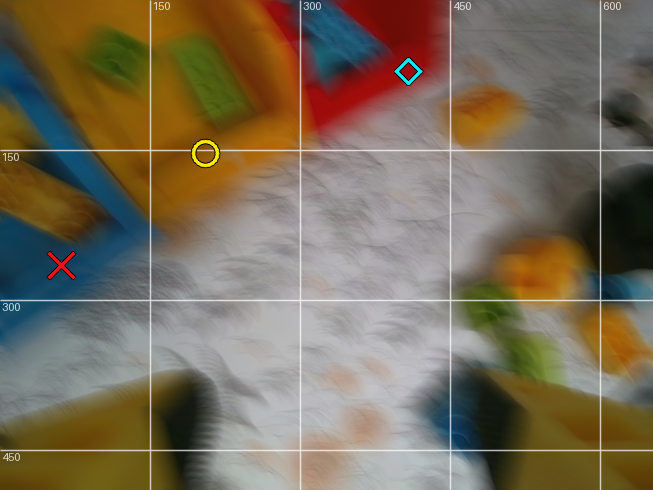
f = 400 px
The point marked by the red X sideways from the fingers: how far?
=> Left 0.146 m
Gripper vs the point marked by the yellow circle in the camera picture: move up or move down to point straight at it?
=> Up
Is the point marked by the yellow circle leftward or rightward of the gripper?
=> Left
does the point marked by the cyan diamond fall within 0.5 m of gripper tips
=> Yes
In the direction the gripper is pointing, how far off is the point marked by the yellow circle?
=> Roughly 0.176 m
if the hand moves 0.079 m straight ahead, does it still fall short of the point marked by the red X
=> Yes
